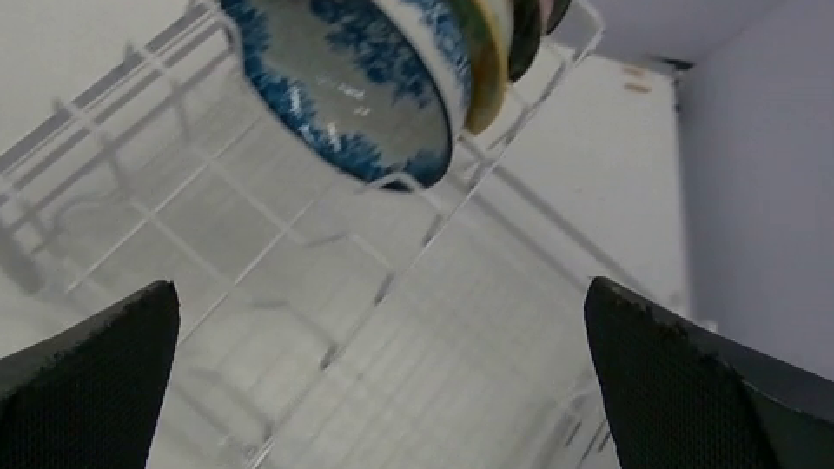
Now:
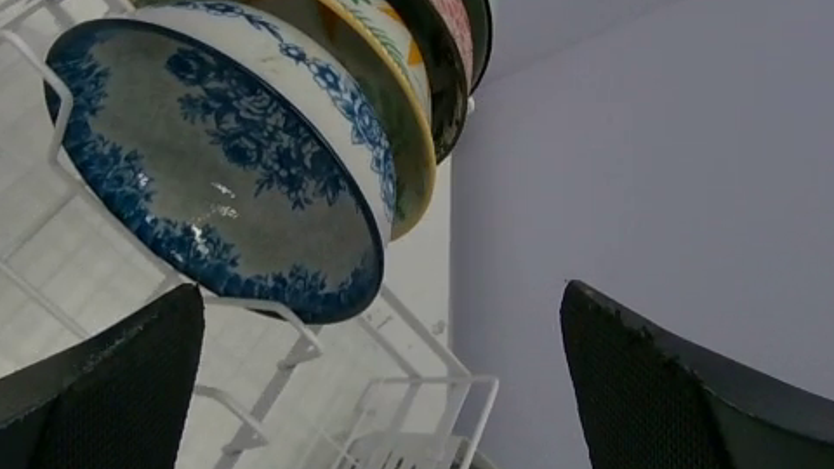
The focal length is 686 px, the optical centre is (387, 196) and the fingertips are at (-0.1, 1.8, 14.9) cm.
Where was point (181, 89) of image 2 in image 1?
[325, 28]
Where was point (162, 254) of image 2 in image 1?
[328, 158]
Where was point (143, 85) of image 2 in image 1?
[298, 29]
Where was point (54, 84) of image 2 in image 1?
[228, 24]
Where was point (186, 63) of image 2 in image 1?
[323, 5]
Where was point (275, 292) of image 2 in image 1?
[404, 170]
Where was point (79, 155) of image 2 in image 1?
[259, 84]
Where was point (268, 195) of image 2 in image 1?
[402, 103]
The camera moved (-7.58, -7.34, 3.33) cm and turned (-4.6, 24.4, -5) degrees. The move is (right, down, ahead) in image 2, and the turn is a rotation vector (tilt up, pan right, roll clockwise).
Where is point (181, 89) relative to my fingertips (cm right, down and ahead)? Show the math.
In image 1: (325, 28)
Lens distortion: small
With the camera's turn undone = (325, 28) rotated by (4.6, -24.4, 5) degrees = (13, -81)
Disparity in y = -81 - 89 = -170 px
Pixels from centre = -81 - 196 = -277 px
Depth = (focal length * move down - pixels from centre * move ahead) / disparity = (686 * (-7.34) - (-277) * 3.33) / (-170) = (-5035.24 - (-922.41)) / (-170) = -4112.83 / (-170) = 24.2 cm
Right of the camera = (x - centre x) * depth / focal length = (181 - 387) * 24.2 / 686 = -7.3 cm
Down from the camera = (y - centre y) * depth / focal length = (89 - 196) * 24.2 / 686 = -3.8 cm
From the fingertips = (right, down, depth) - fingertips = (-7.3, -3.8, 24.2) - (-0.1, 1.8, 14.9) = (-7.2, -5.6, 9.3) cm
Between the fingers? no
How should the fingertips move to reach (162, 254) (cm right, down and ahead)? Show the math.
In image 1: (328, 158)
Lens distortion: small
With the camera's turn undone = (328, 158) rotated by (4.6, -24.4, 5) degrees = (7, 72)
Disparity in y = 72 - 254 = -182 px
Pixels from centre = 72 - 196 = -124 px
Depth = (focal length * move down - pixels from centre * move ahead) / disparity = (686 * (-7.34) - (-124) * 3.33) / (-182) = (-5035.24 - (-412.92)) / (-182) = -4622.32 / (-182) = 25.4 cm
Right of the camera = (x - centre x) * depth / focal length = (162 - 387) * 25.4 / 686 = -8.3 cm
Down from the camera = (y - centre y) * depth / focal length = (254 - 196) * 25.4 / 686 = 2.1 cm
From the fingertips = (right, down, depth) - fingertips = (-8.3, 2.1, 25.4) - (-0.1, 1.8, 14.9) = (-8.2, 0.3, 10.5) cm
Between the fingers? no
